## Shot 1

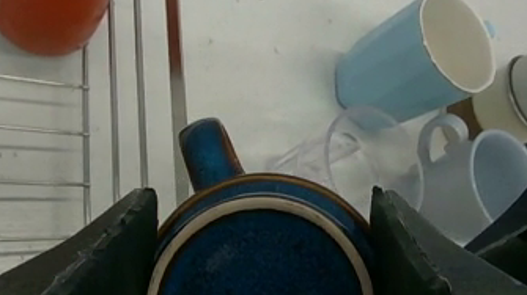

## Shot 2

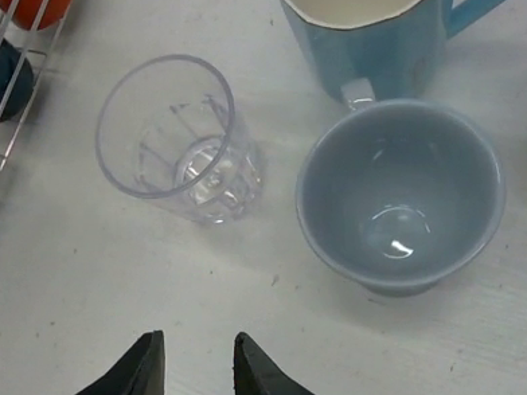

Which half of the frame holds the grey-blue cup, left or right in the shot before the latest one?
right
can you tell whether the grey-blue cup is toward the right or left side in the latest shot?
right
